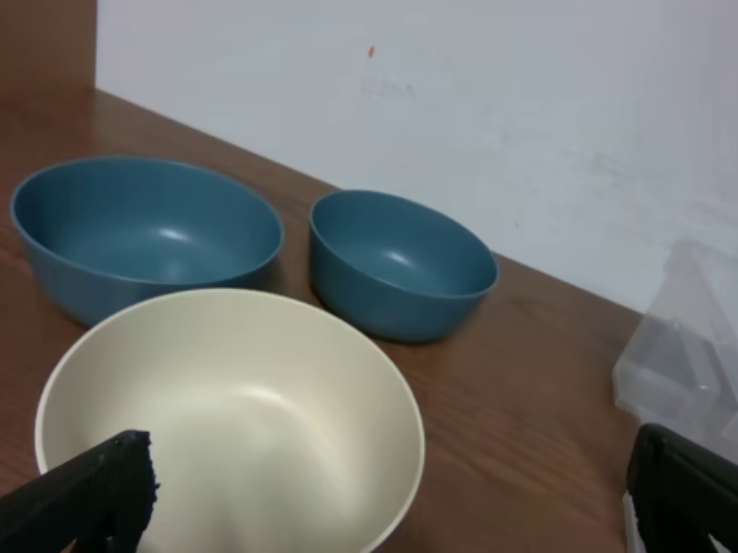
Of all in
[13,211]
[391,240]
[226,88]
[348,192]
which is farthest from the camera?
[226,88]

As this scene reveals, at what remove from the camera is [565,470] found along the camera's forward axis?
341 mm

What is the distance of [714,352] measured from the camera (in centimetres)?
25.0

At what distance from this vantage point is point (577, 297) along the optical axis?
0.578 metres

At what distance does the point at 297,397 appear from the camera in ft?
0.988

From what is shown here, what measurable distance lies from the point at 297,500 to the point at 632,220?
472 mm

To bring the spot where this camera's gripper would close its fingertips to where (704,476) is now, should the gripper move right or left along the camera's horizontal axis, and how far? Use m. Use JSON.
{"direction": "right", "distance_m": 0.045}

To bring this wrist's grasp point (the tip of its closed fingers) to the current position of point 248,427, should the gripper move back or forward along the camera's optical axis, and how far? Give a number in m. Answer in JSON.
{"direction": "forward", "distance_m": 0.191}

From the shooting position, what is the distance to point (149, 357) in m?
0.272

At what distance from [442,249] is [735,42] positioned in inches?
13.15

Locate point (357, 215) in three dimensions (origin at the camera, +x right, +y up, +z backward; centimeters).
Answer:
(-1.1, 5.8, -47.7)

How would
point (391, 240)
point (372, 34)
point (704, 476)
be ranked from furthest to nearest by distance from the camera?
point (372, 34) > point (391, 240) > point (704, 476)

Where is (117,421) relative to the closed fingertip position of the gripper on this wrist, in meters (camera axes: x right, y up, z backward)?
(-0.129, -0.040, -0.159)

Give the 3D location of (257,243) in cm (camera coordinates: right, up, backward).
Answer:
(-8.6, 2.6, -39.0)

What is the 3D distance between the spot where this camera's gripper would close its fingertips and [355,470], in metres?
0.188

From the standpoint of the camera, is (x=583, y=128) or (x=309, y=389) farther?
(x=583, y=128)

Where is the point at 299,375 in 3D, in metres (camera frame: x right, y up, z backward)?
(-0.042, -0.060, -0.301)

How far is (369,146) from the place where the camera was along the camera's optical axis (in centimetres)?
59.4

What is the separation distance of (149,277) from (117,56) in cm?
41.1

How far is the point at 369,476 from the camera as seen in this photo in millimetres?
260

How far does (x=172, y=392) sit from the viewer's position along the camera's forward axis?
283 millimetres

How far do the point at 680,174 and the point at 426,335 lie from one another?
34.1 cm

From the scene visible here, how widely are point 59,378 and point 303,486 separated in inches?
5.09

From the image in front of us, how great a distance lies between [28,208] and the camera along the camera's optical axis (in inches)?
12.72

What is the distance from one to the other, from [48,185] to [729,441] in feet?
1.389

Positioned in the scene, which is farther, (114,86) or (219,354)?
(114,86)
